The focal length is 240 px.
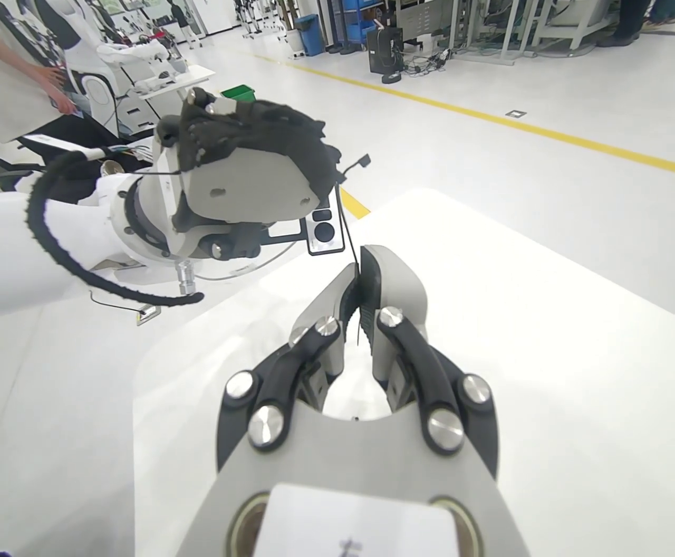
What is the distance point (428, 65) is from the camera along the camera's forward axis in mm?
3043

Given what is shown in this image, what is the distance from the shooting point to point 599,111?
183.0 cm

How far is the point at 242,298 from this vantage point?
39.4cm

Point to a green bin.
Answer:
[238,93]

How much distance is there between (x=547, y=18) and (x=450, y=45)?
1.00 meters

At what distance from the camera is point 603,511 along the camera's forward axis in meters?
0.19

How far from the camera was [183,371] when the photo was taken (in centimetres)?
32.7

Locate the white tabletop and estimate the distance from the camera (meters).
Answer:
(527, 317), 0.303 meters

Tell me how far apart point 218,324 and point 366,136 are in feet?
7.28

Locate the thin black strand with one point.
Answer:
(345, 222)

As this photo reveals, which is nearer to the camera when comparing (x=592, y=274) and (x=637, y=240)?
(x=592, y=274)

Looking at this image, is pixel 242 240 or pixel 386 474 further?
pixel 242 240

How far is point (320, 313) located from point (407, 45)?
4.67 metres

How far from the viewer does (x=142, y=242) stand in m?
0.18

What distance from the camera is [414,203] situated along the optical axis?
0.48 metres

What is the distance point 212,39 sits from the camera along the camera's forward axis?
4.74 m

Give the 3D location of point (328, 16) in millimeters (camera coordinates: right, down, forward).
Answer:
(-485, -4010, 3867)

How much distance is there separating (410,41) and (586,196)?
11.748ft

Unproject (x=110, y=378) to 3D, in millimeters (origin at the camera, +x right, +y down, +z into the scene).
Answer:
(-1166, 556, 1107)

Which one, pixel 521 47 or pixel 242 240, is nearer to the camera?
pixel 242 240
